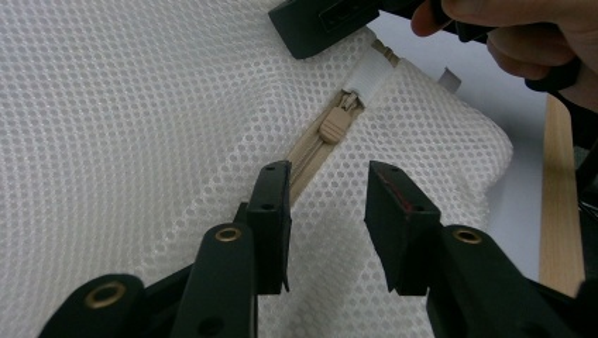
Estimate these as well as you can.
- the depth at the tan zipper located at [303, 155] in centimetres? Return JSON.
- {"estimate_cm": 13.5}
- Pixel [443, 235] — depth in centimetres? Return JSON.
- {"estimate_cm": 6.5}
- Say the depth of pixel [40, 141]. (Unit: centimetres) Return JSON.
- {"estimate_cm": 13.4}
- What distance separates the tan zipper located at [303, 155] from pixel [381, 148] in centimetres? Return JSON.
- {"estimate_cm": 3.6}
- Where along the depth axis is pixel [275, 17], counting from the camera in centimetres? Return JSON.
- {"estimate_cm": 12.4}
